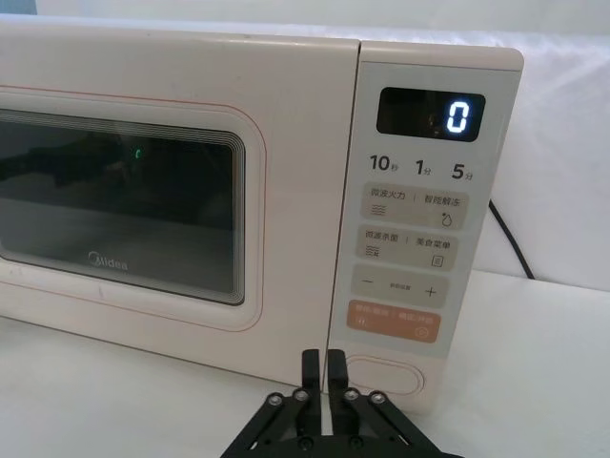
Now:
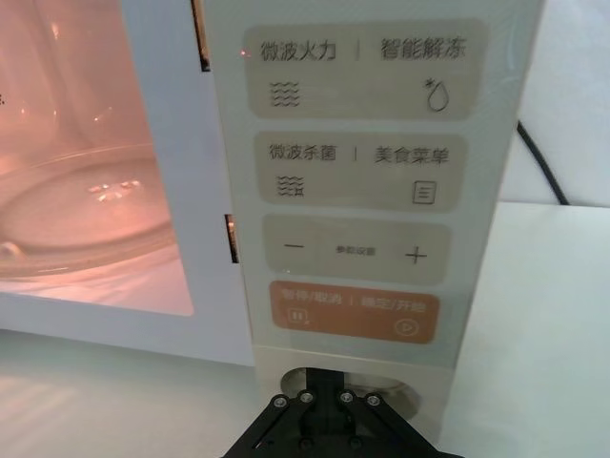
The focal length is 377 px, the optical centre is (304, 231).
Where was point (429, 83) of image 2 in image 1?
[444, 214]
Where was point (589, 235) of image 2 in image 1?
[545, 301]
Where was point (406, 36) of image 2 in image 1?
[435, 195]
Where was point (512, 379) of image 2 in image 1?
[481, 389]
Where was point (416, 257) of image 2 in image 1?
[430, 292]
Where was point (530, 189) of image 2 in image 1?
[504, 263]
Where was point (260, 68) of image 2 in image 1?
[369, 198]
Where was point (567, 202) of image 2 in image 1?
[532, 276]
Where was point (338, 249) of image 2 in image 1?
[391, 285]
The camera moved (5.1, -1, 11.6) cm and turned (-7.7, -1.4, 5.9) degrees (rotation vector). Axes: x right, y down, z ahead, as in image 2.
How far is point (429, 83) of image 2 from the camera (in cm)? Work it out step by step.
In image 1: (444, 214)
Lens distortion: small
Corrected for the turn = (444, 214) rotated by (7.7, 1.4, -5.9) degrees = (452, 147)
Shift in y = 147 − 83 = 64 px
Pixels from centre = 147 − 231 = -84 px
Depth = (focal length × move down − pixels from centre × move ahead) / shift = (377 × (-1) − (-84) × 11.6) / 64 = (-377 − (-974.4)) / 64 = 597.4 / 64 = 9.3 cm
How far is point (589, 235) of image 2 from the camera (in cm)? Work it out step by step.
In image 1: (545, 301)
Lens distortion: small
Corrected for the turn = (545, 301) rotated by (7.7, 1.4, -5.9) degrees = (559, 225)
Shift in x = 559 − 589 = -30 px
Pixels from centre = 559 − 304 = 255 px
Depth = (focal length × move right − pixels from centre × move ahead) / shift = (377 × 5.1 − 255 × 11.6) / (-30) = (1922.7 − 2958) / (-30) = -1035.3 / (-30) = 34.5 cm
